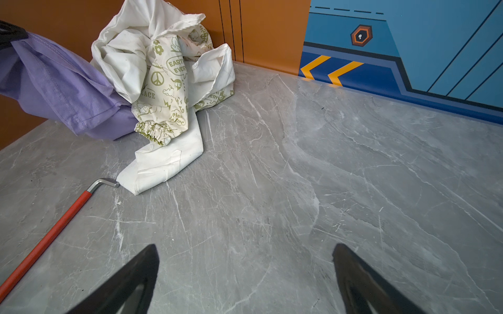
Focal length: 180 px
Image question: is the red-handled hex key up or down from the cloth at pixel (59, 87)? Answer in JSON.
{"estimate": "down"}

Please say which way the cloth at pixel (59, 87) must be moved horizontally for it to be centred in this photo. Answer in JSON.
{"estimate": "right"}

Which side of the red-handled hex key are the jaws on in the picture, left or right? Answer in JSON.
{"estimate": "right"}

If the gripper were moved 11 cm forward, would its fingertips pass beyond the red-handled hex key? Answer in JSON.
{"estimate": false}

